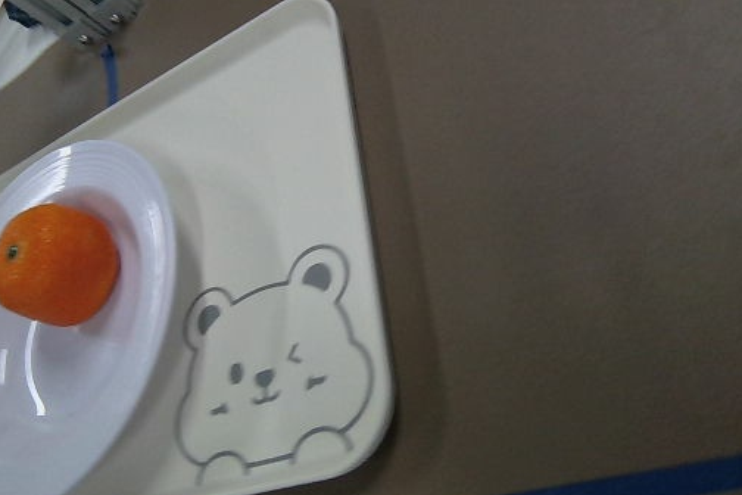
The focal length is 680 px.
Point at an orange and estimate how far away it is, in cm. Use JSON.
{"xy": [53, 261], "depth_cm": 38.0}
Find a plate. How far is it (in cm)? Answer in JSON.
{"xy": [24, 401], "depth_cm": 43.5}
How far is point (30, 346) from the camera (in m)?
0.450
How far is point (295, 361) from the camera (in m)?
0.326
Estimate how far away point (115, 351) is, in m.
0.401
